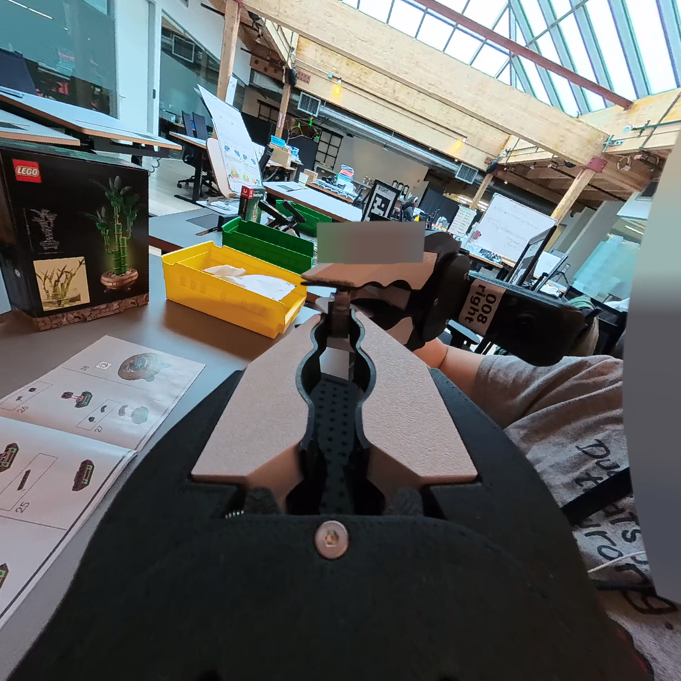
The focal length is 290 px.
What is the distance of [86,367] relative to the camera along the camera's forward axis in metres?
0.43

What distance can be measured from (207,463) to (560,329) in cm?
21.2

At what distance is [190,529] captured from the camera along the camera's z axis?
0.06m

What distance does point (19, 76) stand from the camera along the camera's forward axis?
7.269ft

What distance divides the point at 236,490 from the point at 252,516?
11mm

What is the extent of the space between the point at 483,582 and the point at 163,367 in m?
0.55

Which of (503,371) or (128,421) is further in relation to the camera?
(503,371)

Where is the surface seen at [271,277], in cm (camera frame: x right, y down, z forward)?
(-18.4, -16.9, 76.8)

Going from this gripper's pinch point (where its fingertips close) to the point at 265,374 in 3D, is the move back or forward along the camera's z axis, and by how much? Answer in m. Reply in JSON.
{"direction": "back", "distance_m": 0.059}

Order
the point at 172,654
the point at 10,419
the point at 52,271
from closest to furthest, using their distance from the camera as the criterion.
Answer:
the point at 172,654 < the point at 10,419 < the point at 52,271

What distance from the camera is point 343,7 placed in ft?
15.64

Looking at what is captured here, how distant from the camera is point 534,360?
198mm

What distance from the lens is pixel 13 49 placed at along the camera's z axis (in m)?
3.35

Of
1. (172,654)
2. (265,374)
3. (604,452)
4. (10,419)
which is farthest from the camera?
(10,419)

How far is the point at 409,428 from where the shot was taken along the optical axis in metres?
0.07

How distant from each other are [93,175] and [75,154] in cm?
2.8

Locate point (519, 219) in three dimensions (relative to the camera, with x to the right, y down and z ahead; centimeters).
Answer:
(215.1, -145.3, 342.7)

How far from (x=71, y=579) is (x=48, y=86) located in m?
6.23

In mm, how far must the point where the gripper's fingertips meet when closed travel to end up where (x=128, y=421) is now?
390

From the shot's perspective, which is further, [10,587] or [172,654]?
[10,587]

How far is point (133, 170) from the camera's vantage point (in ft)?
1.56

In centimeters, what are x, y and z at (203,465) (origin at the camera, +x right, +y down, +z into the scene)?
(-3.2, 2.9, 6.7)

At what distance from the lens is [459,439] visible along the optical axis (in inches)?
2.83

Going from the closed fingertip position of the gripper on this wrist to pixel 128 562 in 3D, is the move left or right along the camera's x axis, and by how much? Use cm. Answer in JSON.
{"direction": "left", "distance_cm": 3.7}

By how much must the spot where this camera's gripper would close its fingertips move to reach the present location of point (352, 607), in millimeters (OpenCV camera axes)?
(2, 54, -110)

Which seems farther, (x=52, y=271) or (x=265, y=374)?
(x=52, y=271)

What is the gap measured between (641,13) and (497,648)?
24.528 feet
